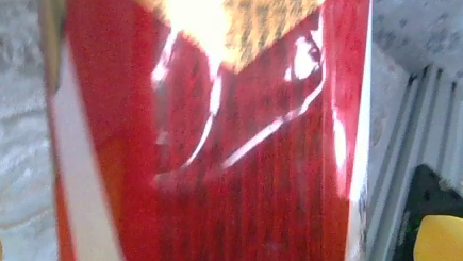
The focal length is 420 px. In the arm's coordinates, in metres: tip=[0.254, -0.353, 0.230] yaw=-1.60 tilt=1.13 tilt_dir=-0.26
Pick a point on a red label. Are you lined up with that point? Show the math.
Red label: at (217, 179)
Going straight down, the gripper lands at: (206, 239)
Error right in the picture ≈ -0.012 m (measured in the arm's xy plane; from this camera angle, the point appears right of the landing spot)
Error up in the picture ≈ 0.001 m
Picture right, in the arm's axes = (cos(yaw), sin(yaw)) = (cos(-1.60), sin(-1.60)) = (-0.029, -1.000)
Picture up, in the arm's axes = (-sin(yaw), cos(yaw)) = (1.000, -0.029)
Move = error right · picture right + error up · picture up = -0.012 · (-0.029, -1.000) + 0.001 · (1.000, -0.029) = (0.001, 0.012) m
Target = tip + move = (0.254, -0.353) + (0.001, 0.012) = (0.255, -0.341) m
Length of the move = √(0.001² + 0.012²) = 0.012 m
Lined up (within 0.02 m)? 0.012 < 0.02, so yes
